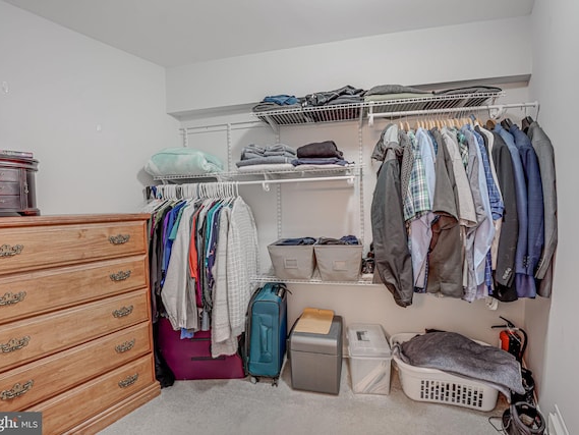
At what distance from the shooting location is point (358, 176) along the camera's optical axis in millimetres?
1902

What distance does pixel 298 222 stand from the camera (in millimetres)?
2034

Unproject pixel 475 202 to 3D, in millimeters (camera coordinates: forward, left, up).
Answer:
(1210, -922, 75)

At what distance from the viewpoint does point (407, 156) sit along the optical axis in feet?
4.38

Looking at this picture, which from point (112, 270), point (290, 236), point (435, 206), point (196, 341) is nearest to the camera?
point (435, 206)

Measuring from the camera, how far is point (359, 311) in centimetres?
196

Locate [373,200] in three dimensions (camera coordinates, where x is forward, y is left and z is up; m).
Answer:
(1.40, -0.48, 0.10)

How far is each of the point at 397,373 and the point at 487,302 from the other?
30.7 inches

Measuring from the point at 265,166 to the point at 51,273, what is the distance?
122cm

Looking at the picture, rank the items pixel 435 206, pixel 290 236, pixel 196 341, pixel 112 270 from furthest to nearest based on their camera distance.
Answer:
pixel 290 236
pixel 196 341
pixel 112 270
pixel 435 206

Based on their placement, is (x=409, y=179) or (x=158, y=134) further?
(x=158, y=134)

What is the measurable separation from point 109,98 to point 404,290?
237 cm

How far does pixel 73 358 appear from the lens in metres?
1.29

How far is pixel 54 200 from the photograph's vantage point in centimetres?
162

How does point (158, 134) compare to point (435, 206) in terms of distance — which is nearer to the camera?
point (435, 206)

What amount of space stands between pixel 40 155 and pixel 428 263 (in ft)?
7.71

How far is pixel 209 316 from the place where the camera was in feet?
5.47

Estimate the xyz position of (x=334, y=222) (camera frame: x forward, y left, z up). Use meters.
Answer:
(1.96, -0.36, -0.04)

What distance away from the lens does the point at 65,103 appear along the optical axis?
5.47ft

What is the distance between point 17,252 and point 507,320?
280 centimetres

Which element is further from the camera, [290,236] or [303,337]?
[290,236]

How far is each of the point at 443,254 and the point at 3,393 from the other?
6.79 feet

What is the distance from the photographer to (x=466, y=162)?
1283mm
